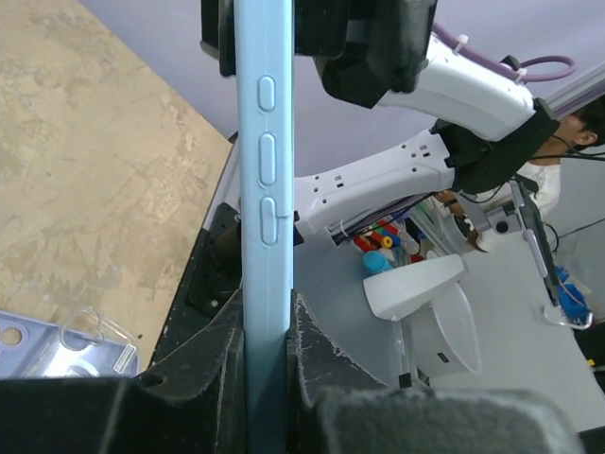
The surface at (492,91) lies at roughly 36.4 cm from the camera.
From the viewpoint of this photo, the surface at (570,212) is 282.9 cm away.
Seen from the camera, the surface at (249,302) lies at a depth of 9.8 cm.
